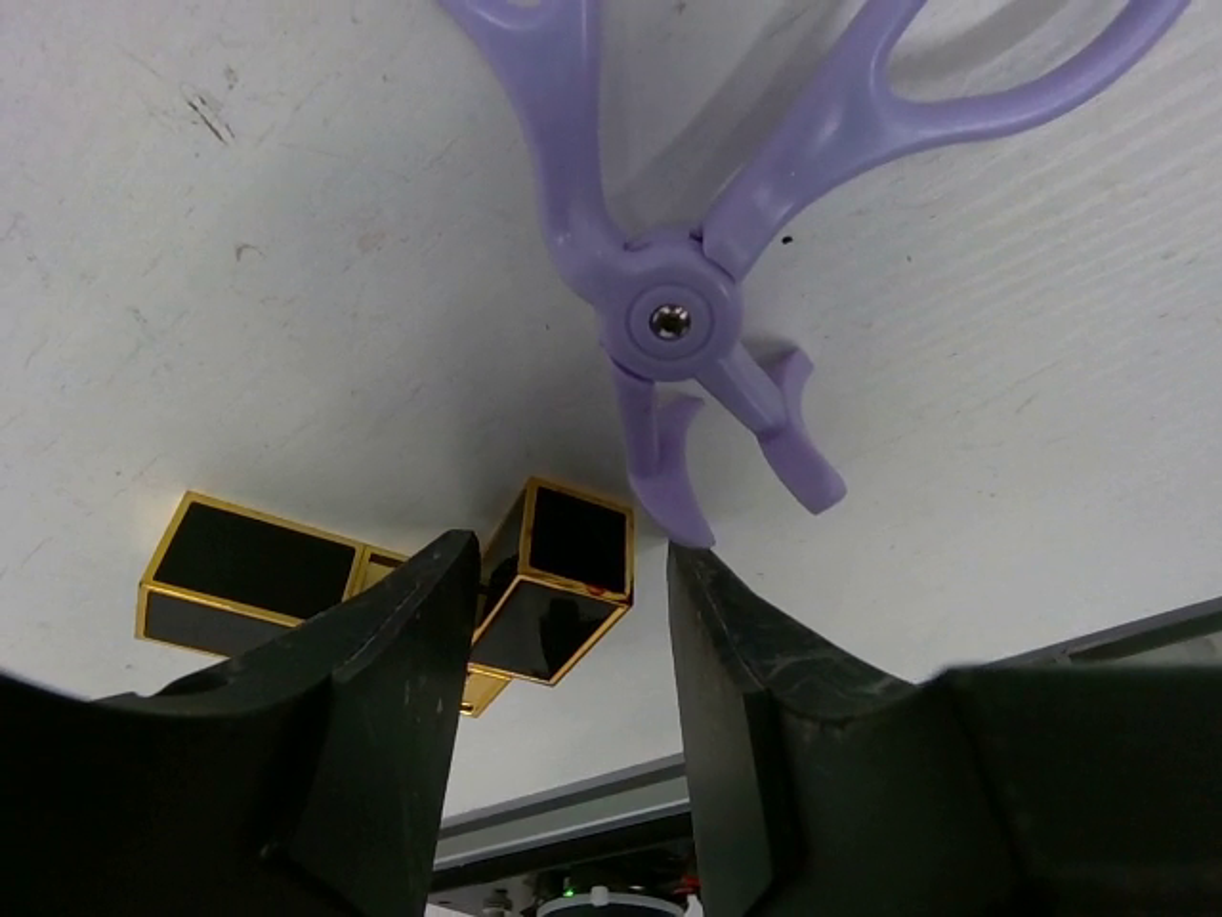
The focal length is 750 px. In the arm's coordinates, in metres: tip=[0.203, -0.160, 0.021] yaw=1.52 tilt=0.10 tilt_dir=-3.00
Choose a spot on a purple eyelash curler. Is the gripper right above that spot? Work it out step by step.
Purple eyelash curler: at (663, 291)
Where the gripper would land: (569, 550)
Gap right in the image ≈ 0.015 m
Gap up in the image ≈ 0.067 m
Image right, in the arm's axes = (cos(yaw), sin(yaw)) = (cos(1.52), sin(1.52)) = (0.051, 0.999)
Image up, in the arm's axes = (-sin(yaw), cos(yaw)) = (-0.999, 0.051)
Move = gap right × image right + gap up × image up = 0.015 × (0.051, 0.999) + 0.067 × (-0.999, 0.051) = (-0.066, 0.018) m
Target = tip + move = (0.203, -0.160) + (-0.066, 0.018) = (0.137, -0.142) m
Length of the move = √((-0.066)² + 0.018²) = 0.068 m
Lined up (within 0.02 m)? 0.068 ≥ 0.02, so no
